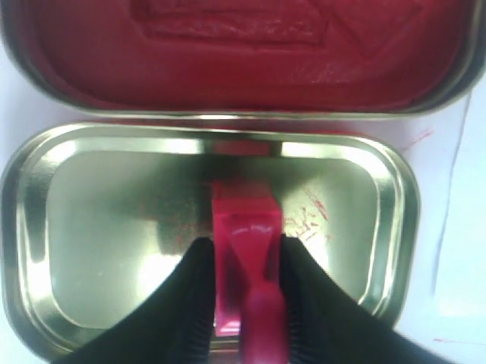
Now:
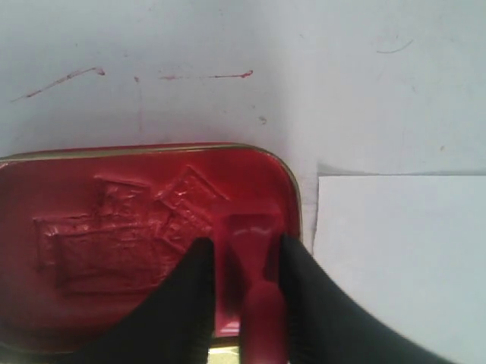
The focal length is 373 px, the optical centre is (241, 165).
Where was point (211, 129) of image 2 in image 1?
out of view
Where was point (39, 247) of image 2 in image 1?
out of view
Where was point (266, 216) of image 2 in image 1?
moved
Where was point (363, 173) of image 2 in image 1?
out of view
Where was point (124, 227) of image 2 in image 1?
out of view
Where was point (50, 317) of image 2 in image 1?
[103, 61]
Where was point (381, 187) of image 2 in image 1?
out of view
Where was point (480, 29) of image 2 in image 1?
out of view
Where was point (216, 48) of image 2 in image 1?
out of view
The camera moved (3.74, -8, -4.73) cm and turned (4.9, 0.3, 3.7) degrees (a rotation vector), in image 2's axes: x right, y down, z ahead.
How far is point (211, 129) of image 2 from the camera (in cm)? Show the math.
Match in image 1: out of view, so can't triangulate
Depth ≈ 16.8 cm
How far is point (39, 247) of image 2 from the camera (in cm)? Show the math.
Match in image 1: out of view, so can't triangulate
Depth ≈ 15.3 cm
